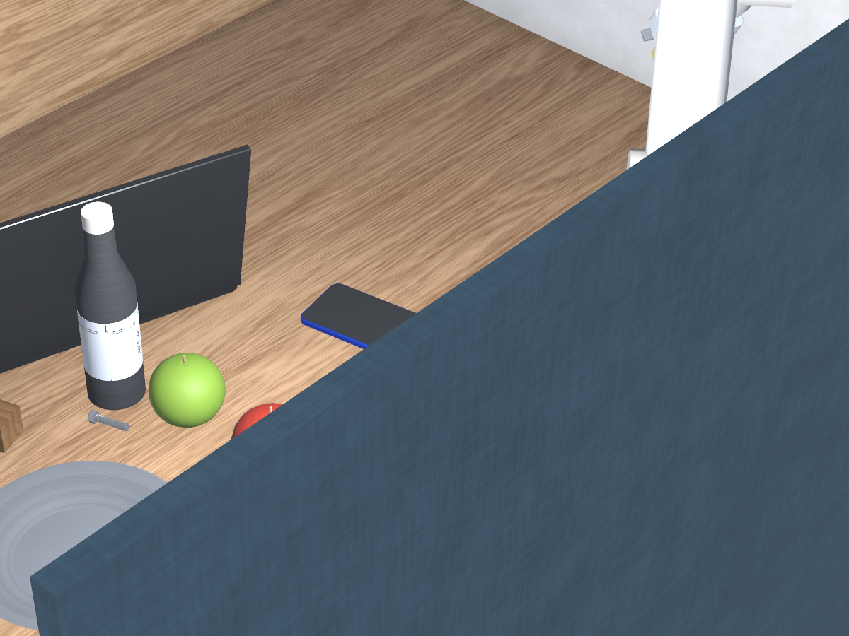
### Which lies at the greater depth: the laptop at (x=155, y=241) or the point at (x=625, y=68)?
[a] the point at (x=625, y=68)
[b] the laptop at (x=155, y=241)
a

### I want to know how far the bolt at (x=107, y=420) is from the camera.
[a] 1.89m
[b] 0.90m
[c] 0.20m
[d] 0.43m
a

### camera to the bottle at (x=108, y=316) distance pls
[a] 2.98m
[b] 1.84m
b

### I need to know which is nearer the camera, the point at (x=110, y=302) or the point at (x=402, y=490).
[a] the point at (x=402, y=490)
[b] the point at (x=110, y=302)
a

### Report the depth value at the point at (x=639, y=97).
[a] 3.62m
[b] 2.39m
b

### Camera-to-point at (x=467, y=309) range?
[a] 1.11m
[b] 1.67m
a

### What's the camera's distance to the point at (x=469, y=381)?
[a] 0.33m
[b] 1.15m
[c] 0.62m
b

